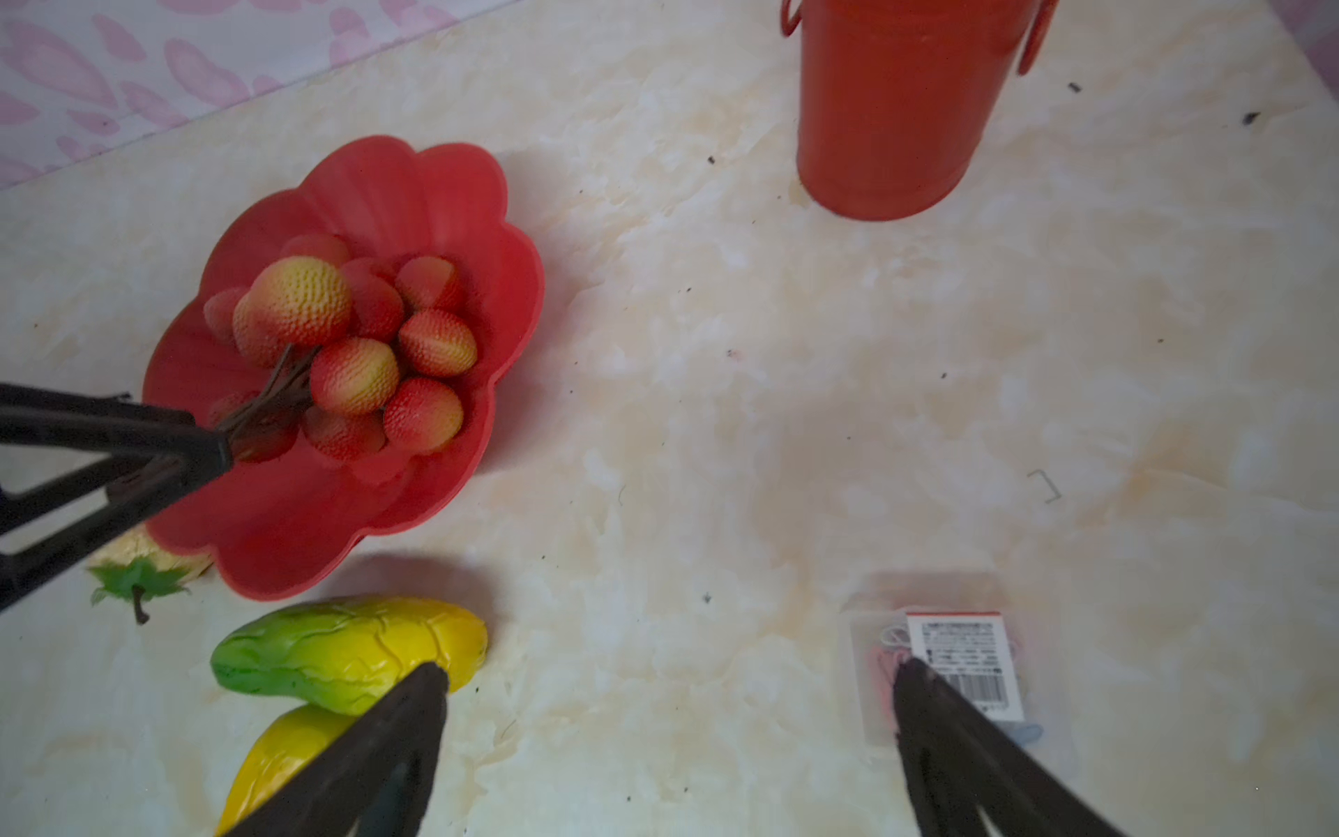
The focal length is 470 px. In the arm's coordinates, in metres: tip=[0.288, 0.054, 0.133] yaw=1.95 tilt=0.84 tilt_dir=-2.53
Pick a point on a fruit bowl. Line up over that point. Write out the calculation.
Fruit bowl: pixel (286, 513)
Where the gripper would land: (732, 637)
Gap right in the image ≈ -0.241 m
Gap up in the image ≈ 0.059 m
Image right, in the arm's axes = (cos(yaw), sin(yaw)) = (cos(1.95), sin(1.95)) = (-0.370, 0.929)
Image up, in the arm's axes = (-sin(yaw), cos(yaw)) = (-0.929, -0.370)
Move = gap right × image right + gap up × image up = -0.241 × (-0.370, 0.929) + 0.059 × (-0.929, -0.370) = (0.034, -0.246) m
Target = tip + move = (0.288, 0.054) + (0.034, -0.246) = (0.322, -0.192) m
Length of the move = √(0.034² + (-0.246)²) = 0.248 m
Lined up before moving (within 0.02 m)? 0.248 ≥ 0.02, so no
